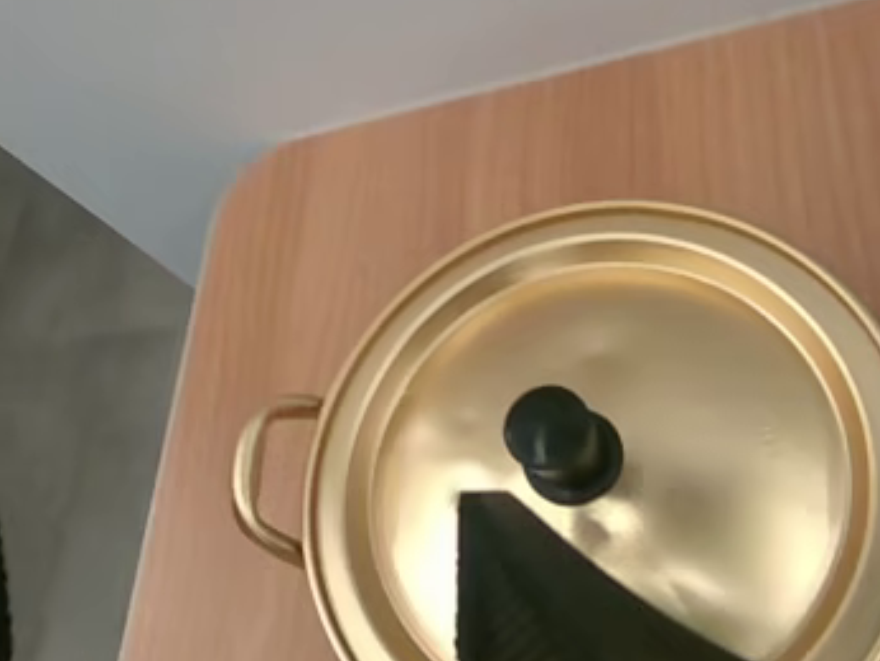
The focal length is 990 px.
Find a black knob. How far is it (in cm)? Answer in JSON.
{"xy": [560, 446], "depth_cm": 24.7}
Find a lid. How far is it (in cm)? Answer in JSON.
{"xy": [700, 415], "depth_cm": 25.8}
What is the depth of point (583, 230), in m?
0.300
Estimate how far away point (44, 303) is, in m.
1.758
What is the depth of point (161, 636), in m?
0.397
